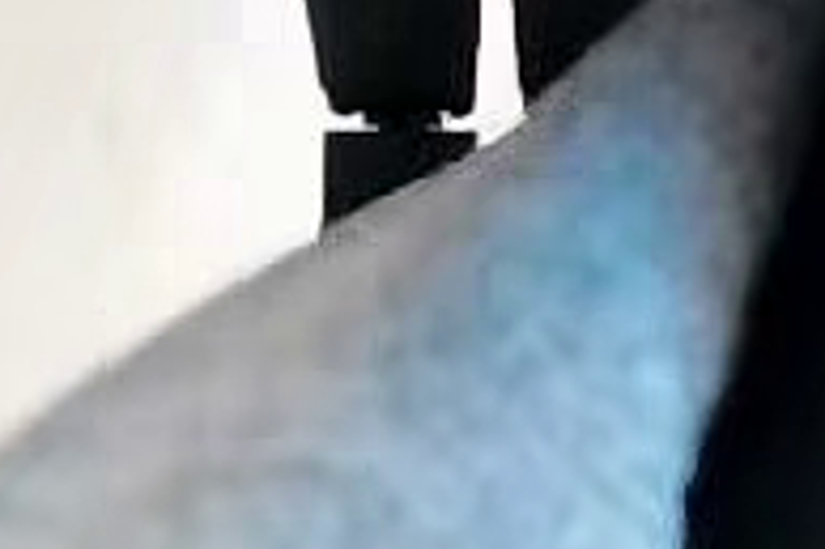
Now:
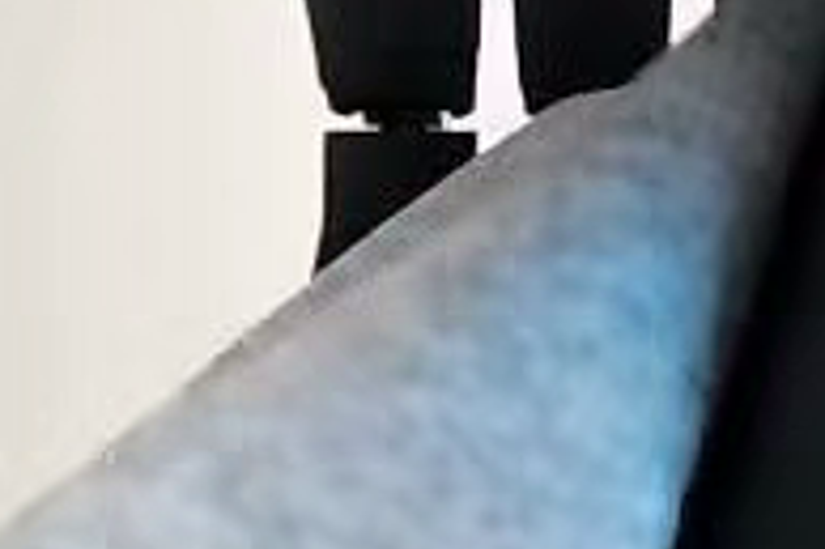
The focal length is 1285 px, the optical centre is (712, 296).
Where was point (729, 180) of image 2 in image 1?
moved
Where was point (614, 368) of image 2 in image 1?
moved
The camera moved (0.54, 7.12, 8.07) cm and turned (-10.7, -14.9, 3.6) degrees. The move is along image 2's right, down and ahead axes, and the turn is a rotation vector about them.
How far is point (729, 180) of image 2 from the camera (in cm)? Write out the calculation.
Same point in image 1: it moved, so can't triangulate
Estimated depth ≈ 6.8 cm
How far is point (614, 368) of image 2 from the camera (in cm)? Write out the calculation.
Same point in image 1: it moved, so can't triangulate
Estimated depth ≈ 6.2 cm
